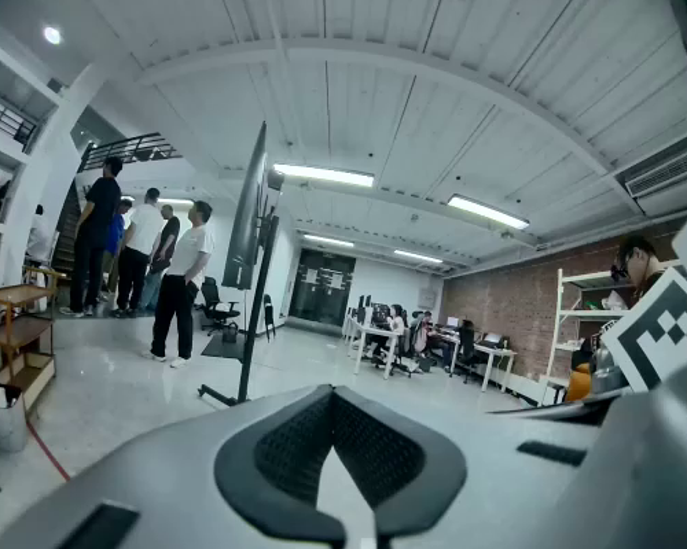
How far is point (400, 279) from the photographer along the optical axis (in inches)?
226.72

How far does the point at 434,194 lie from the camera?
2931mm

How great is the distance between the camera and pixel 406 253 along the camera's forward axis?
4938mm

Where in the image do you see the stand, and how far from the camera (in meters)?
[253,317], 1.183 meters

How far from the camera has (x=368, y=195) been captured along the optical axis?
3079 mm

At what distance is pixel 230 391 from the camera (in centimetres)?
163.0

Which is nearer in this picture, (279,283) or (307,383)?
(307,383)

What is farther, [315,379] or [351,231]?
[351,231]

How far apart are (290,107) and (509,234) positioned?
3.388 meters

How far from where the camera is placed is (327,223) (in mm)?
4968

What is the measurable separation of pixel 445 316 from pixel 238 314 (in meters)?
5.476

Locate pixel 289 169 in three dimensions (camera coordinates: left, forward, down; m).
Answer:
(0.631, 2.283, -1.260)

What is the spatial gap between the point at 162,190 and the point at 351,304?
580.3cm

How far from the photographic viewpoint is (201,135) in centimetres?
220.2

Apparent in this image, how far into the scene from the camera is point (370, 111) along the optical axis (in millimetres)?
1776

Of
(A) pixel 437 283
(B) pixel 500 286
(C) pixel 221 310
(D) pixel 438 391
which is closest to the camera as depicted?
(D) pixel 438 391

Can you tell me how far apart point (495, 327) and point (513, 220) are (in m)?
2.654

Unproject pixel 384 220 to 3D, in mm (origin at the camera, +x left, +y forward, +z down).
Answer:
(-844, 4229, -1132)
